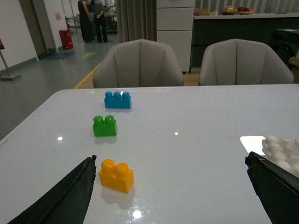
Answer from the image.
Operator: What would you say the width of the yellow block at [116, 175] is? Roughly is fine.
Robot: 7 cm.
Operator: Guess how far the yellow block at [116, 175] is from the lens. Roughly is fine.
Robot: 37 cm.
